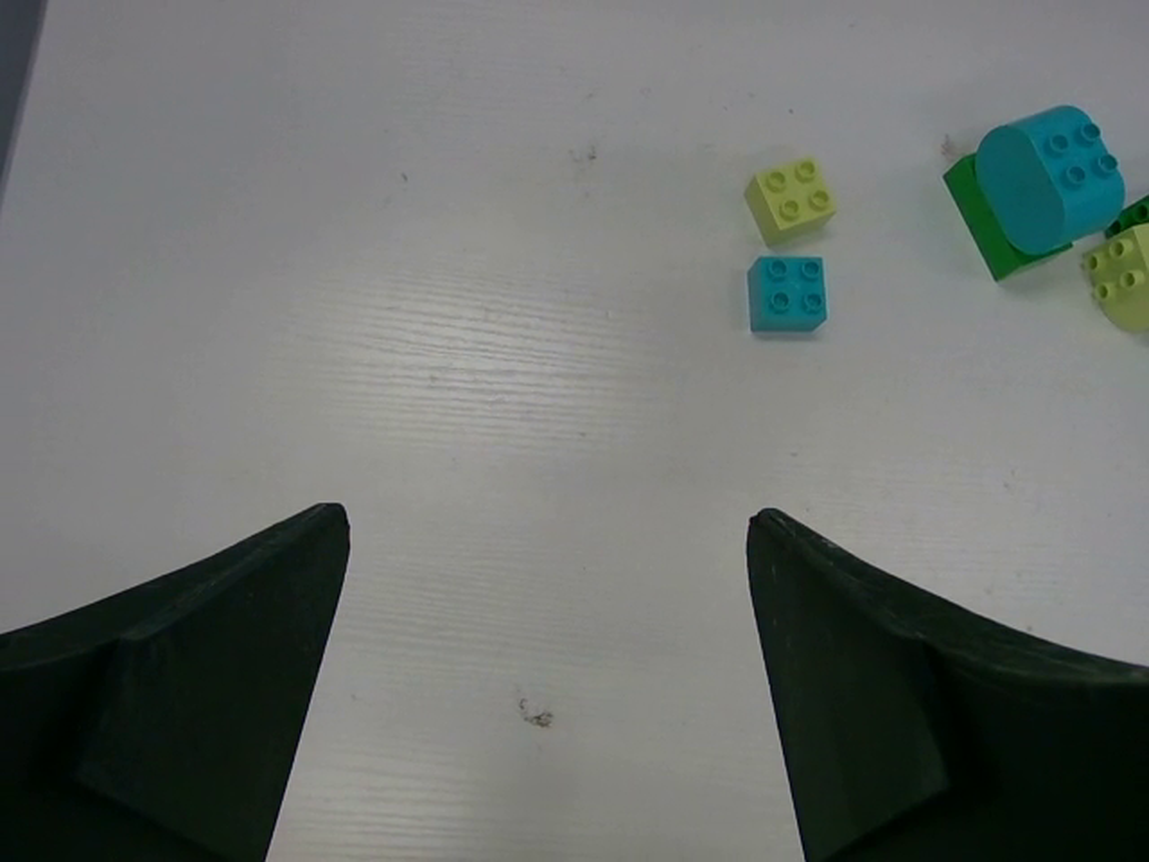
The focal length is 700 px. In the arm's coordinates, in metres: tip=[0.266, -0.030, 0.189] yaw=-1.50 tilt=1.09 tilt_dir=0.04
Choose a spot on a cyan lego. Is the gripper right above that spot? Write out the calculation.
Cyan lego: pixel (1051, 180)
Going straight down, the gripper lands at: (530, 558)
Offset right in the picture ~ 0.223 m
Offset up in the picture ~ 0.161 m
Picture right, in the arm's axes = (cos(yaw), sin(yaw)) = (cos(-1.50), sin(-1.50)) = (0.071, -0.997)
Picture up, in the arm's axes = (-sin(yaw), cos(yaw)) = (0.997, 0.071)
Move = offset right * picture right + offset up * picture up = 0.223 * (0.071, -0.997) + 0.161 * (0.997, 0.071) = (0.176, -0.211) m
Target = tip + move = (0.266, -0.030) + (0.176, -0.211) = (0.442, -0.241) m
Length of the move = sqrt(0.176**2 + (-0.211)**2) = 0.275 m
Lined up (within 0.02 m)? 0.275 >= 0.02, so no
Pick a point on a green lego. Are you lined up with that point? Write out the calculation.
Green lego: pixel (1002, 259)
Going straight down, the gripper lands at: (530, 558)
Offset right in the picture ~ 0.231 m
Offset up in the picture ~ 0.146 m
Picture right, in the arm's axes = (cos(yaw), sin(yaw)) = (cos(-1.50), sin(-1.50)) = (0.071, -0.997)
Picture up, in the arm's axes = (-sin(yaw), cos(yaw)) = (0.997, 0.071)
Move = offset right * picture right + offset up * picture up = 0.231 * (0.071, -0.997) + 0.146 * (0.997, 0.071) = (0.162, -0.220) m
Target = tip + move = (0.266, -0.030) + (0.162, -0.220) = (0.428, -0.250) m
Length of the move = sqrt(0.162**2 + (-0.220)**2) = 0.273 m
Lined up (within 0.02 m)? 0.273 >= 0.02, so no
